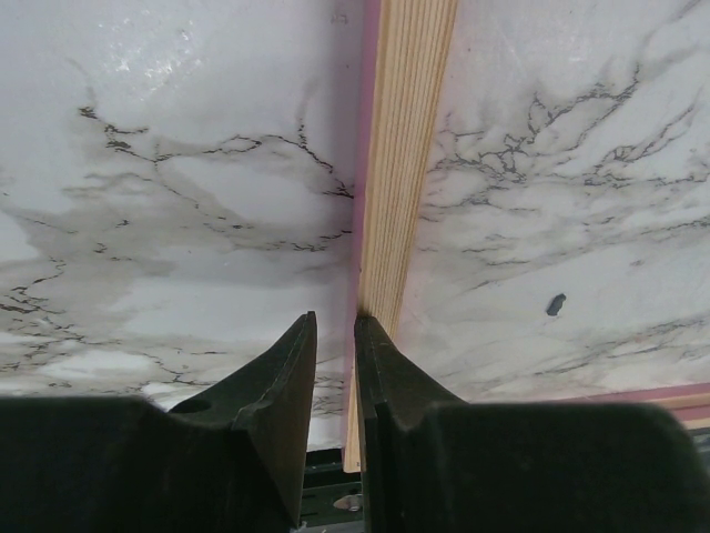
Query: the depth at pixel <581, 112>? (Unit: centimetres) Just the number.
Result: 12.6
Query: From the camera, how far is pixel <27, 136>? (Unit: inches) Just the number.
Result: 4.3
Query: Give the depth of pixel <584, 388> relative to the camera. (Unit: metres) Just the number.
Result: 0.259
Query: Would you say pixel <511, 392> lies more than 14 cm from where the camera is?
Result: yep
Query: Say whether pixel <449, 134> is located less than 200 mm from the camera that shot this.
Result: yep
